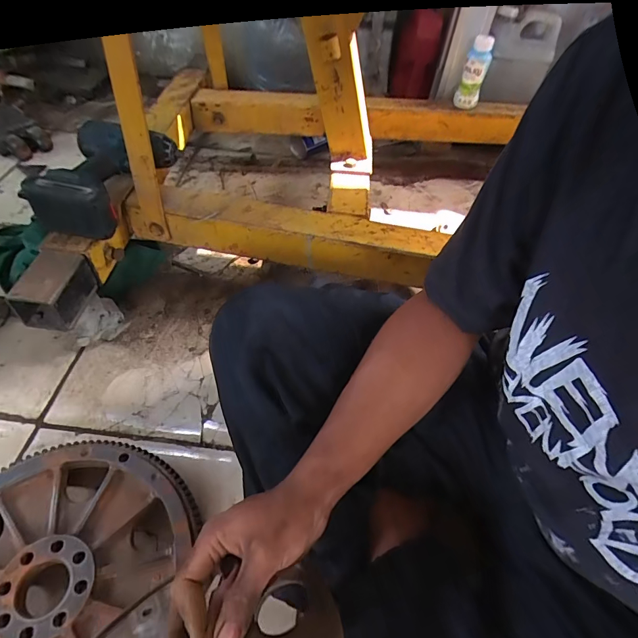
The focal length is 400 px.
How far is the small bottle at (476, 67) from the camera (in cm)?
87.7
